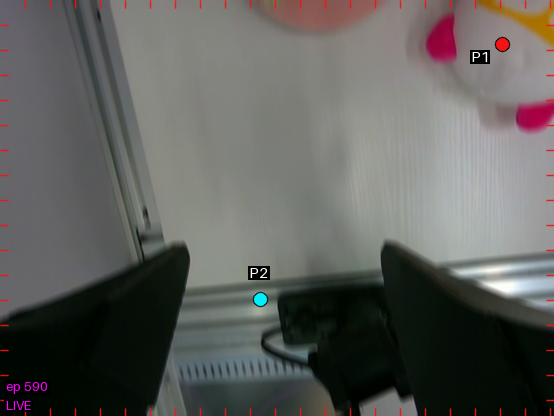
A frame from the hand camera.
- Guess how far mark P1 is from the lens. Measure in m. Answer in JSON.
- {"result_m": 0.271}
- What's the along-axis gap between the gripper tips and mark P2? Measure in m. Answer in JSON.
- {"result_m": 0.102}
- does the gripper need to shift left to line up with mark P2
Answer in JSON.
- {"result": true}
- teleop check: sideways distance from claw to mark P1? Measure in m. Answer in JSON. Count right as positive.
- {"right_m": 0.176}
